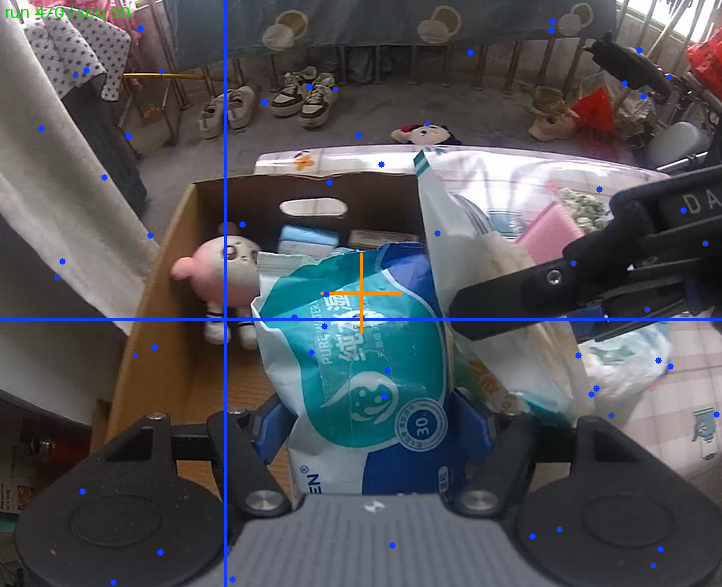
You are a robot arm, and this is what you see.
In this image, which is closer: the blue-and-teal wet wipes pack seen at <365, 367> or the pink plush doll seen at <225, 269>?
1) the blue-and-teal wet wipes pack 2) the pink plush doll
1
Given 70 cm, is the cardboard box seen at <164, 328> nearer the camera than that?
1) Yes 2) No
1
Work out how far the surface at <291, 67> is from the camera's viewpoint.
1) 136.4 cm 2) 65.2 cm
1
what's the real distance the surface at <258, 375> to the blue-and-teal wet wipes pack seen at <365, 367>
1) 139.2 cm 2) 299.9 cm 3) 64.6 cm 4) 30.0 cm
4
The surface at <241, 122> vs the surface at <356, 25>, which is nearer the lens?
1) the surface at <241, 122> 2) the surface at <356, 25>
2
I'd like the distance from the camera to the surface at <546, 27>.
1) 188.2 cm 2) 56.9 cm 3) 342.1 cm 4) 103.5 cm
4
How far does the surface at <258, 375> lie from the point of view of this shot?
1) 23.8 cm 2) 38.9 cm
2
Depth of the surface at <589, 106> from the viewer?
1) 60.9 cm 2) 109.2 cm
2
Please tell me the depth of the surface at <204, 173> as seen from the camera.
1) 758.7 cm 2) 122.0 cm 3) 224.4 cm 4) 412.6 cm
2
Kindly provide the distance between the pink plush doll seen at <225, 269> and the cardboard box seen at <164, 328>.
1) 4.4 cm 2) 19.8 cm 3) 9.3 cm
3
